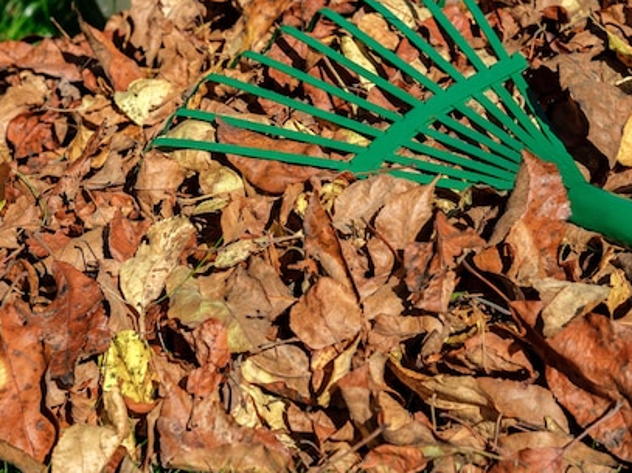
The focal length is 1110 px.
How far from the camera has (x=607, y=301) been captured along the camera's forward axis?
6.63 ft

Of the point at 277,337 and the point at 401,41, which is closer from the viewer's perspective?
the point at 277,337

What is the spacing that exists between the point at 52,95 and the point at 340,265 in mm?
1101

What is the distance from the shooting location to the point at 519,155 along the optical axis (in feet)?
7.65

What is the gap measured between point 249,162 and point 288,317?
0.41m

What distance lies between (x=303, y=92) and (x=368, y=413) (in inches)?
36.2

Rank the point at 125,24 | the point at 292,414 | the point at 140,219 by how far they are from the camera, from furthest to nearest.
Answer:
1. the point at 125,24
2. the point at 140,219
3. the point at 292,414

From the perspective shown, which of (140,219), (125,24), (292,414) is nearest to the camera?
(292,414)

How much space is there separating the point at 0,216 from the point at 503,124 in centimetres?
113

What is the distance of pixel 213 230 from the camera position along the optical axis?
2.32 m

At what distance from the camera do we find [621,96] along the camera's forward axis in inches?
91.0

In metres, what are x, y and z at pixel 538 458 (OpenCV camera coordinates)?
(0.37, 0.37, 1.83)

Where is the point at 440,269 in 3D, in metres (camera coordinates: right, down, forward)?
(0.23, 0.06, 2.05)

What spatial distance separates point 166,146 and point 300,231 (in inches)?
17.3

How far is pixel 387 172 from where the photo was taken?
2.30 metres

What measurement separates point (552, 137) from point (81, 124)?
1.11 m

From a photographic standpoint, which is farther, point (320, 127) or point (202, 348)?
point (320, 127)

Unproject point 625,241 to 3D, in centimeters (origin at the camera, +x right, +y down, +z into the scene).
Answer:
(60, 1, 212)

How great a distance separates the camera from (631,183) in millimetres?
2266

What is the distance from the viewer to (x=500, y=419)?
1911 mm

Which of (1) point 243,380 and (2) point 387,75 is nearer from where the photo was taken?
(1) point 243,380

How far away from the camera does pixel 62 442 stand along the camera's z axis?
1.97 m

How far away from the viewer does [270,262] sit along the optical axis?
216cm
